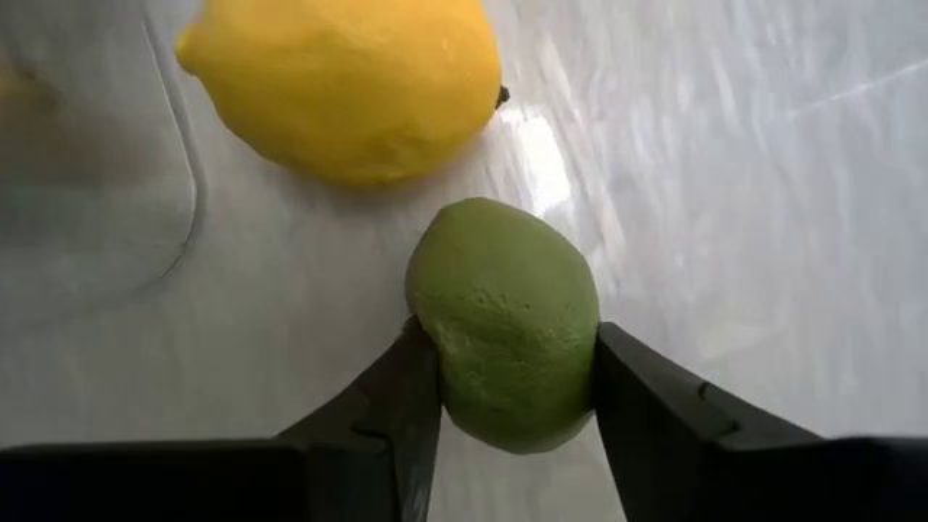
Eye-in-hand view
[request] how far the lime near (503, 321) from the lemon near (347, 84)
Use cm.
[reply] 5.4 cm
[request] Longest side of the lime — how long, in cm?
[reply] 5.6 cm
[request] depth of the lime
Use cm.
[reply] 9.0 cm
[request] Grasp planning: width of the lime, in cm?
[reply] 3.5 cm
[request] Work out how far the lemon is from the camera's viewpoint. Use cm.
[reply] 9.0 cm
